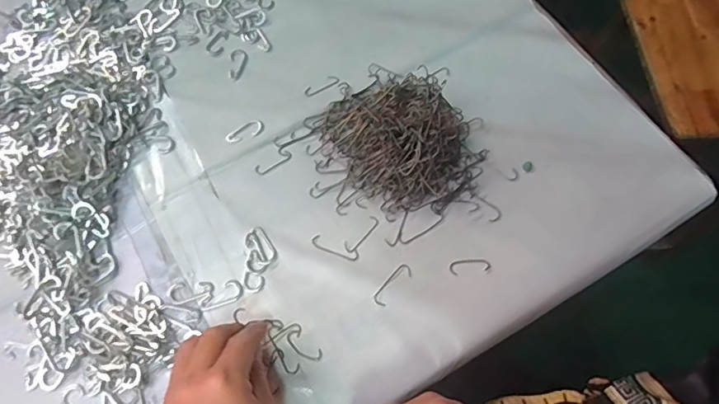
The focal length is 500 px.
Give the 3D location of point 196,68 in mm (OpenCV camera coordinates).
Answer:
(-171, -140, 523)

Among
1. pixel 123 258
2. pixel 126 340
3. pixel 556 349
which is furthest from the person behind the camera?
pixel 556 349

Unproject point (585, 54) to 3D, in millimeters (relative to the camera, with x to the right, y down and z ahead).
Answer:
(233, -153, 513)

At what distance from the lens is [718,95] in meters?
0.700

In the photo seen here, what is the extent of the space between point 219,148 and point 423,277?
0.229 m

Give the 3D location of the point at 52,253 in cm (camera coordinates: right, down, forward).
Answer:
(-26.6, 4.5, 43.0)

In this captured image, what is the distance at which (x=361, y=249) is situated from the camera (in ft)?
1.421

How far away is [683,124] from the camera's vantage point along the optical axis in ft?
2.207

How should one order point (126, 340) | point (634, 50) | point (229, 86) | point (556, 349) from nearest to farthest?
point (126, 340) < point (229, 86) < point (634, 50) < point (556, 349)

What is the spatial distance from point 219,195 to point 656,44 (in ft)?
2.167

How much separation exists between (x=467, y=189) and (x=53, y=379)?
15.01 inches

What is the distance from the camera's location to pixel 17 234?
0.443 meters

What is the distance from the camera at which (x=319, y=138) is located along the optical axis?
0.480 m

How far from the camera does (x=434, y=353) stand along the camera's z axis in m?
0.398

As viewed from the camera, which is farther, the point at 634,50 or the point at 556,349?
the point at 556,349

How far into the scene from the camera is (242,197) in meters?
0.458

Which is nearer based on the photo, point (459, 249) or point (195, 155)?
point (459, 249)

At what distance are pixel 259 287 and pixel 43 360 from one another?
0.591 feet

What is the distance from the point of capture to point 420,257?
429 mm

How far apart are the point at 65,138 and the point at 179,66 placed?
13.3 cm

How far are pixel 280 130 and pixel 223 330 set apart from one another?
0.211m

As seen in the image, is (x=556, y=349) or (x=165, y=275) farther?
(x=556, y=349)

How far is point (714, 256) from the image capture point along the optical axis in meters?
1.211
